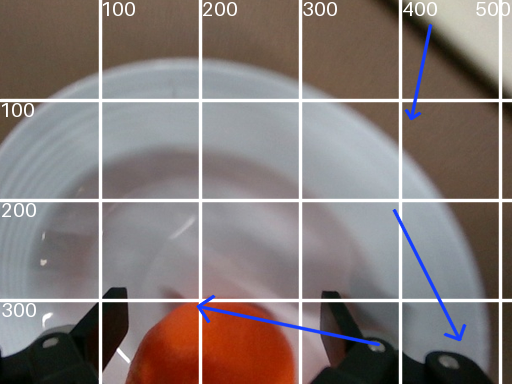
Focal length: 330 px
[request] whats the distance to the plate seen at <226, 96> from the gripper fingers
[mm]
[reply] 106 millimetres
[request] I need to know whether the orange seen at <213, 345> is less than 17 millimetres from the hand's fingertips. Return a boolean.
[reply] false
